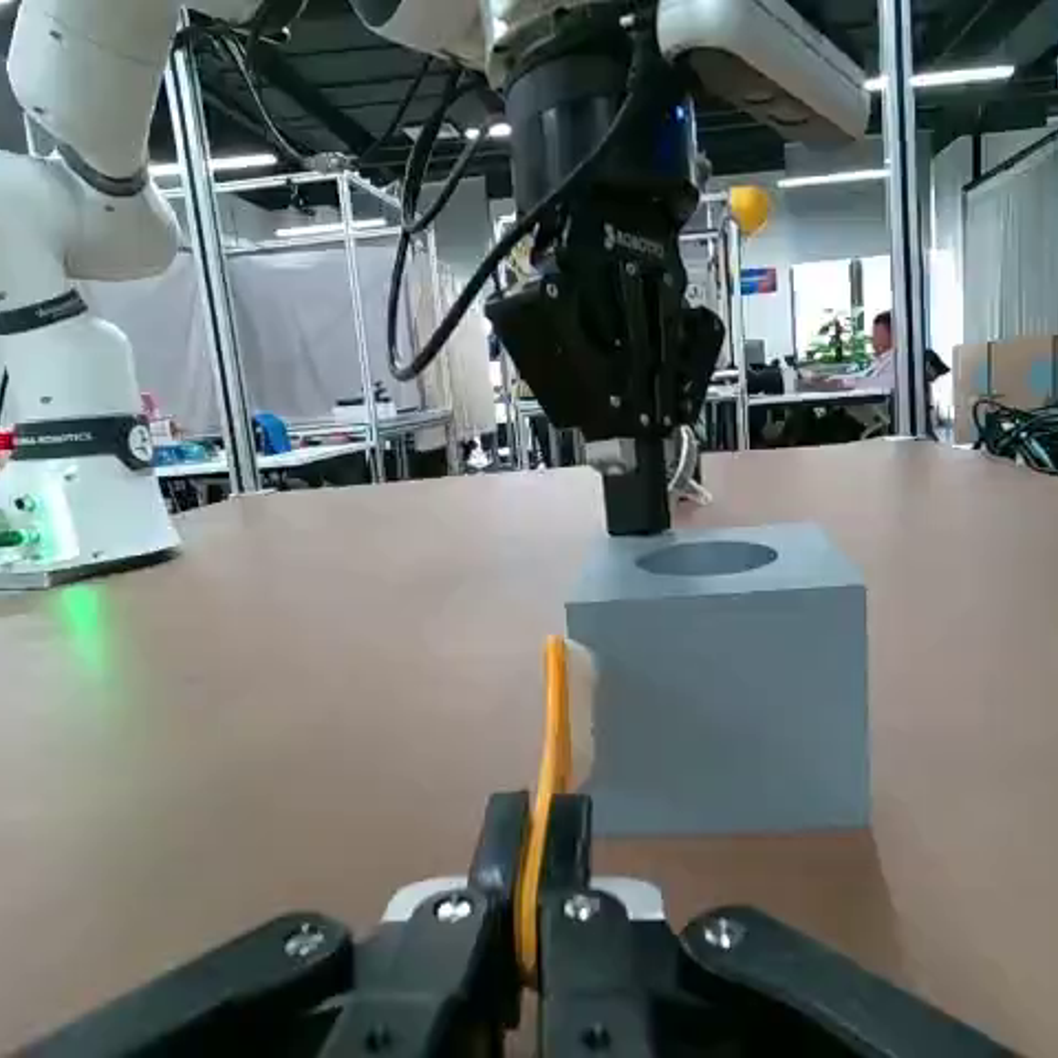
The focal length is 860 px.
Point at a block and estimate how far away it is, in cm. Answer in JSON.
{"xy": [726, 633], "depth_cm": 25.4}
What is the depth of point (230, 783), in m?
0.339
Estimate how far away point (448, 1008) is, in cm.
8.2
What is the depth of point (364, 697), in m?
0.428
